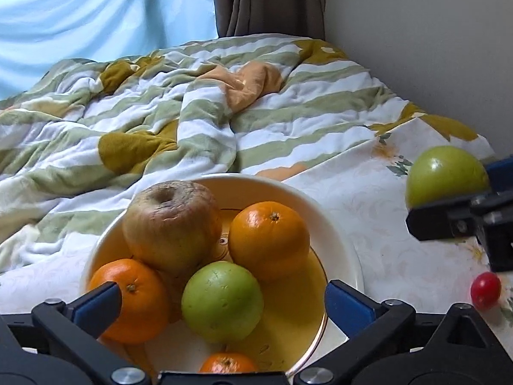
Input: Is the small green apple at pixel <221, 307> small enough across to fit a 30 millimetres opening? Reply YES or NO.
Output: NO
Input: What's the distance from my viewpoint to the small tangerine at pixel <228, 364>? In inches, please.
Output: ~6 inches
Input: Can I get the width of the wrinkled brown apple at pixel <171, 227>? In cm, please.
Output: ~7 centimetres
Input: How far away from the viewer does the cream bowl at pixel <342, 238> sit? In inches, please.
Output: ~9 inches
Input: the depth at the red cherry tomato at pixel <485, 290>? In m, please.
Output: ~0.18 metres
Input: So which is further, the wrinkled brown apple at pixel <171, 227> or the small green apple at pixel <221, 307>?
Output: the wrinkled brown apple
